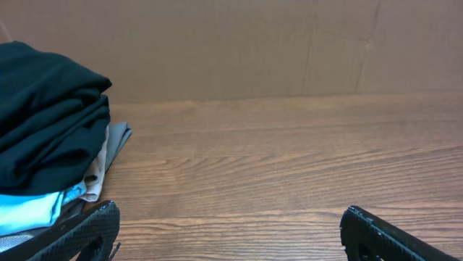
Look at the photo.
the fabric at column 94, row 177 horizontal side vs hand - left
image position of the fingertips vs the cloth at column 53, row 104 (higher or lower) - lower
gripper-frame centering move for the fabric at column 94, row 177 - left by 19.2 centimeters / down by 12.7 centimeters
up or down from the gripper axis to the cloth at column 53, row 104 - down
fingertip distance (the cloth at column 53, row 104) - 31.7 centimeters
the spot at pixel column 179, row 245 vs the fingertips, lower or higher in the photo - lower
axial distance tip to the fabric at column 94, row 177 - 19.1 centimeters
